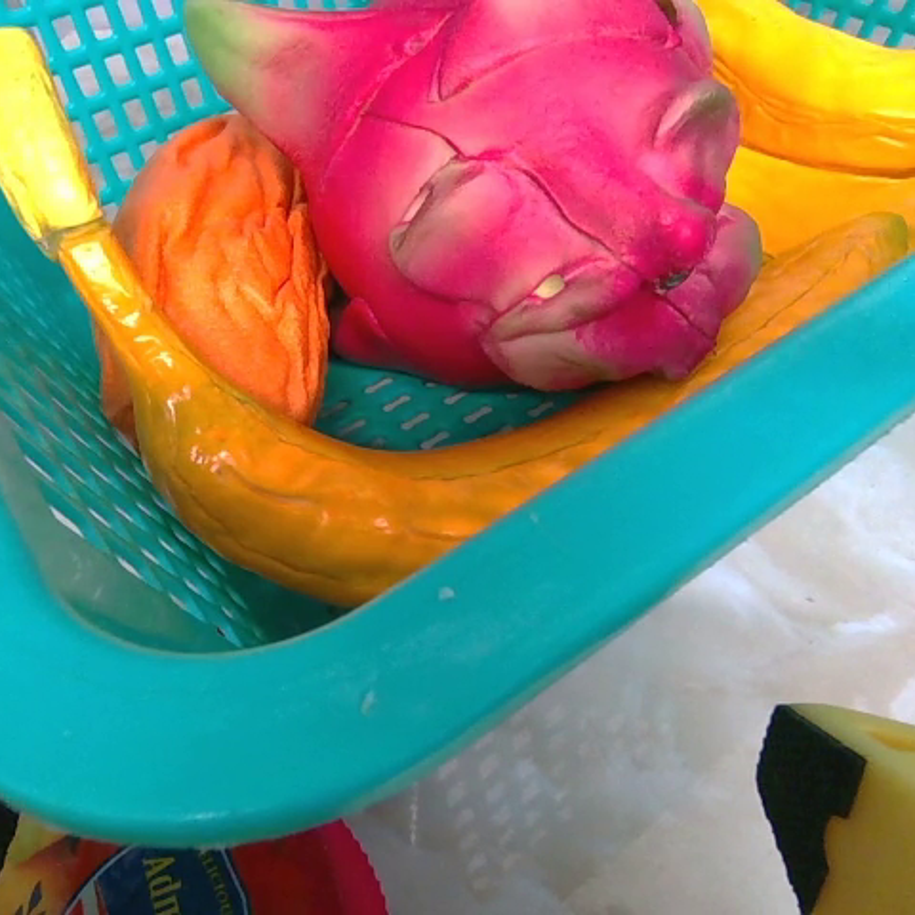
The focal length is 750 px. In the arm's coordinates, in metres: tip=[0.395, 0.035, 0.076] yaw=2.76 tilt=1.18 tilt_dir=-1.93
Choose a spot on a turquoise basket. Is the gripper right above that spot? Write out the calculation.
Turquoise basket: pixel (553, 630)
Where the gripper would land: (394, 737)
Error right in the picture ≈ 0.014 m
Error up in the picture ≈ -0.006 m, after correcting for the viewing angle (in raw pixels, the point is above the landing spot)
Picture right, in the arm's axes = (cos(yaw), sin(yaw)) = (cos(2.76), sin(2.76)) = (-0.928, 0.372)
Picture up, in the arm's axes = (-sin(yaw), cos(yaw)) = (-0.372, -0.928)
Move = error right · picture right + error up · picture up = 0.014 · (-0.928, 0.372) + (-0.006) · (-0.372, -0.928) = (-0.011, 0.011) m
Goal = tip + move = (0.395, 0.035) + (-0.011, 0.011) = (0.384, 0.046) m
Distance to move = √((-0.011)² + 0.011²) = 0.016 m
Lined up (within 0.02 m)? 0.016 < 0.02, so yes
